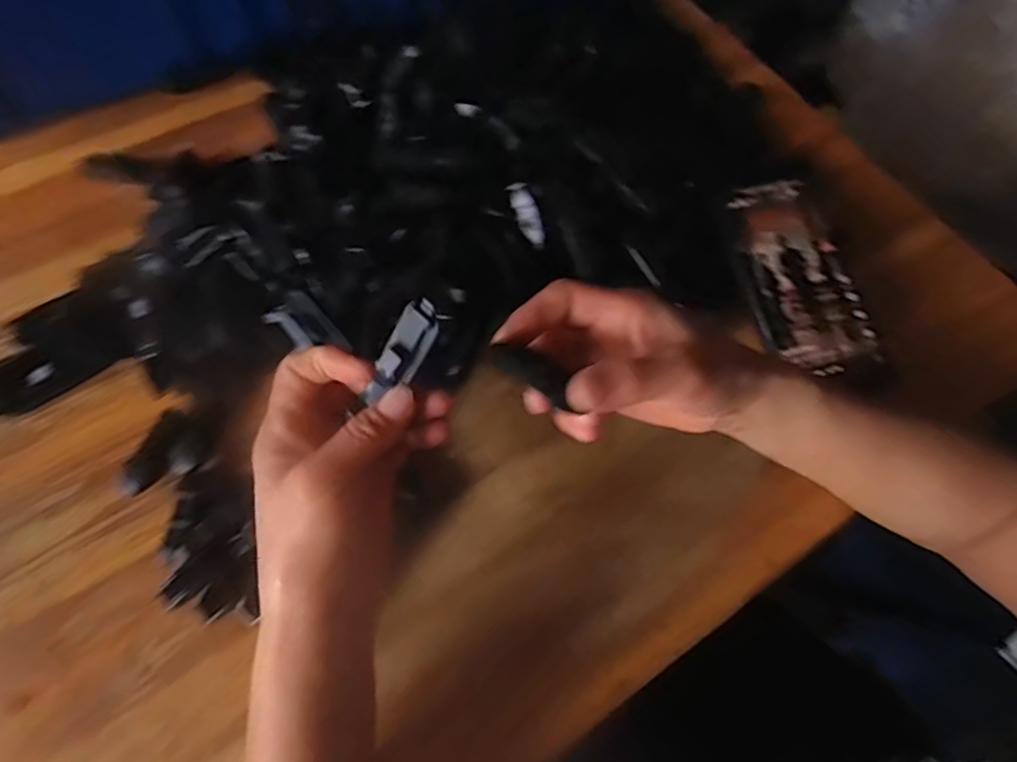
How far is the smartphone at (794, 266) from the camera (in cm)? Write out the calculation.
Edge pixels: (755, 185), (837, 375)
Real size parallel to the image plane ≈ 14.0 cm
Size in the image = sqrt((837 - 755)^2 + (375 - 185)^2) = 207 px
Focal length ≈ 600 px
Depth = focal length * real size / size in the image = 600 * 14.0 / 207 = 40.6 cm
